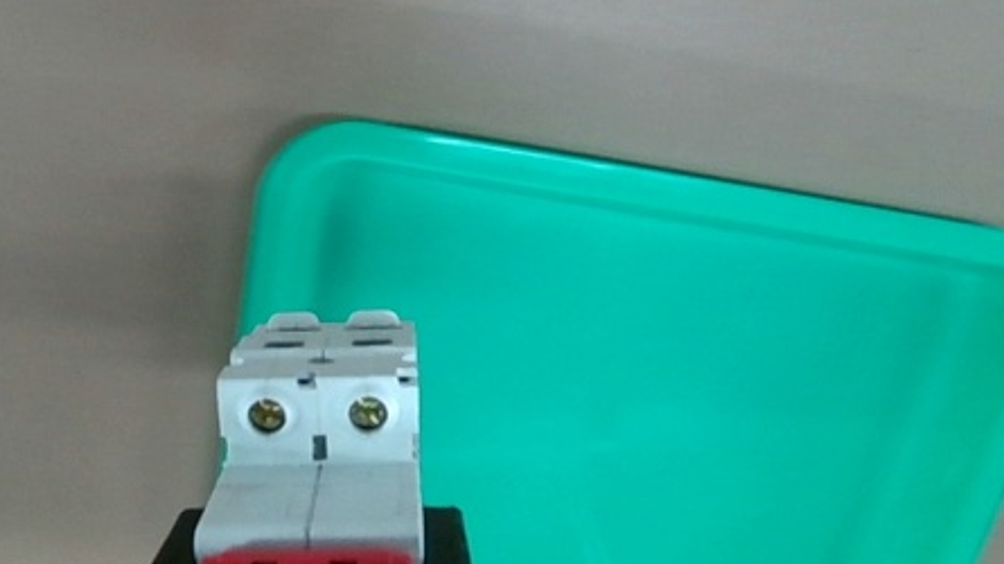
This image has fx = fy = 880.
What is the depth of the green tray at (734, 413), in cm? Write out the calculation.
Actual size ≈ 33.9 cm
Edge pixels: (252, 231), (995, 513)
Size in the image = √((995 − 252)² + (513 − 231)²) = 795 px
Distance from the camera = focal length × actual size / size in the image = 880 × 33.9 / 795 = 37.5 cm
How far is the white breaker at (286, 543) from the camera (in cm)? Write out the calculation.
Actual size ≈ 3.6 cm
Edge pixels: (197, 545), (422, 541)
Size in the image = √((422 − 197)² + (545 − 541)²) = 225 px
Distance from the camera = focal length × actual size / size in the image = 880 × 3.6 / 225 = 14.1 cm
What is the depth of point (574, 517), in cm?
40.6
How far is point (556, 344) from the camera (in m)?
0.381
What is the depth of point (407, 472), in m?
0.152
